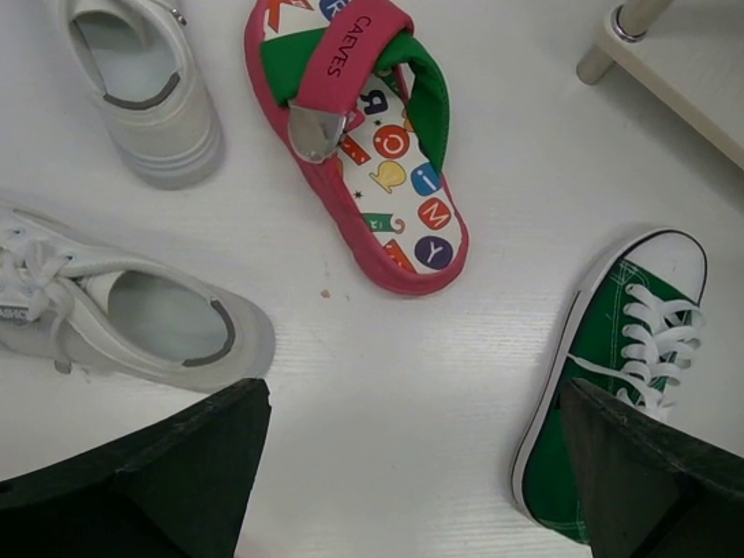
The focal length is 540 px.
**How far must you still advance to be level with the green sneaker at x=635, y=321?
(A) 67.8 cm
(B) 16.9 cm
(C) 8.5 cm
(D) 33.9 cm**
B

**Compared with the jaws, is the green sneaker at x=635, y=321 on the left or the right?
(A) right
(B) left**
A

**In the left-right direction, how far is the flip-flop at x=367, y=141 from the fingers?
(A) left: 4.0 cm
(B) right: 4.0 cm**
A

